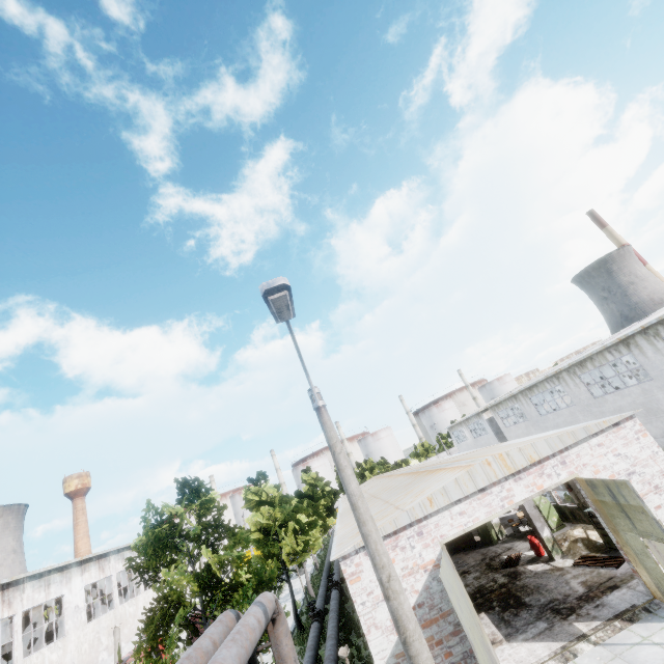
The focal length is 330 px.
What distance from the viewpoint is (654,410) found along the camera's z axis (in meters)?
22.5

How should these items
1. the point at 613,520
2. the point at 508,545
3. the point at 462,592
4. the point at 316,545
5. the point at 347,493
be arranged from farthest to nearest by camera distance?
the point at 316,545 → the point at 508,545 → the point at 613,520 → the point at 462,592 → the point at 347,493

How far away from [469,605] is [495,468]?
431 cm

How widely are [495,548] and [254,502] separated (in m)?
16.0

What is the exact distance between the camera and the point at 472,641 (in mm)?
8602

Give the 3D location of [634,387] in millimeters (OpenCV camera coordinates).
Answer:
(21179, 3887, 23250)

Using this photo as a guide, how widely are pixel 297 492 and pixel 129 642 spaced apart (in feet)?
77.3

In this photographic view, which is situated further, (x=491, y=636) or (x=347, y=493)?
(x=491, y=636)

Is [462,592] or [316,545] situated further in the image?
[316,545]

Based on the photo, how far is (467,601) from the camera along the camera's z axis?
10.3 meters

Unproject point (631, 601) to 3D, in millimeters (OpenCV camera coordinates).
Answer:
(9952, 8952, 11039)

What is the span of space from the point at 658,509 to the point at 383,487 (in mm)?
17258

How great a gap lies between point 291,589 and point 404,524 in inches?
603

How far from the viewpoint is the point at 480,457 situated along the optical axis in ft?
45.8

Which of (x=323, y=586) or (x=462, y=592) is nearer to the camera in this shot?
(x=462, y=592)

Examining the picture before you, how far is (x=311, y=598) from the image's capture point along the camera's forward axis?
26.2m

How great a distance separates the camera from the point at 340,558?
1138 cm

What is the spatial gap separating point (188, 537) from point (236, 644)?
5.97 m

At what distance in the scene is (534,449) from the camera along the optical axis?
12.4 m

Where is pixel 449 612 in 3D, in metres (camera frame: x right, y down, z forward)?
(3.79, 9.03, 10.69)

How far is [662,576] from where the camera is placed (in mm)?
9930

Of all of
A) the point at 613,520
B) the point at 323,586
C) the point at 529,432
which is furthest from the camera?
the point at 529,432

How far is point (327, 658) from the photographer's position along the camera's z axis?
44.5 ft
